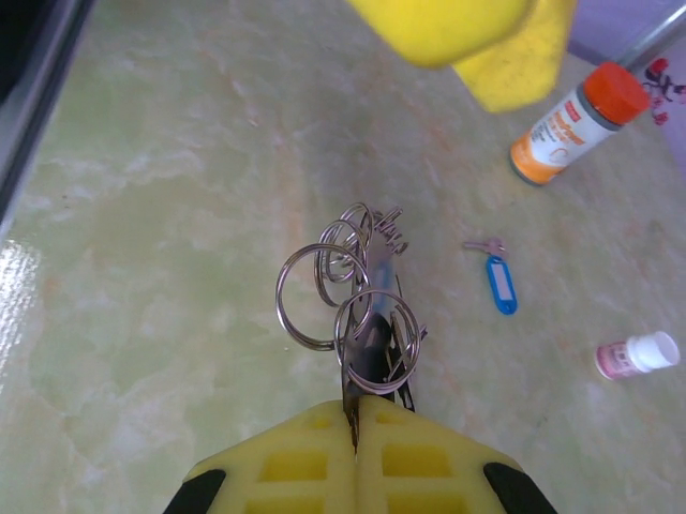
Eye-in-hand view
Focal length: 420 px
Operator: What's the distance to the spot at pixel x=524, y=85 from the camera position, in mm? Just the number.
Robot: 91
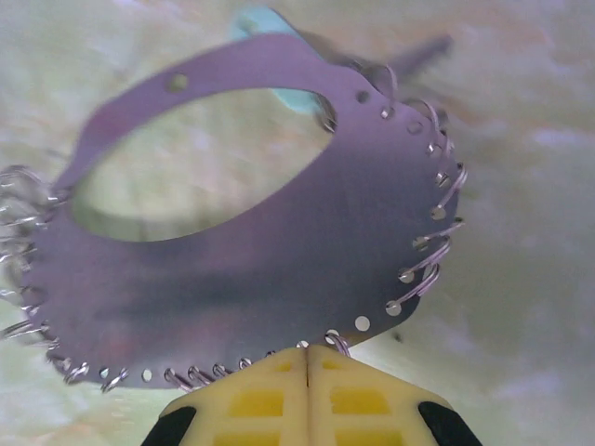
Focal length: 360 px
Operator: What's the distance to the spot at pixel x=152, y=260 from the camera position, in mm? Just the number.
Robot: 127
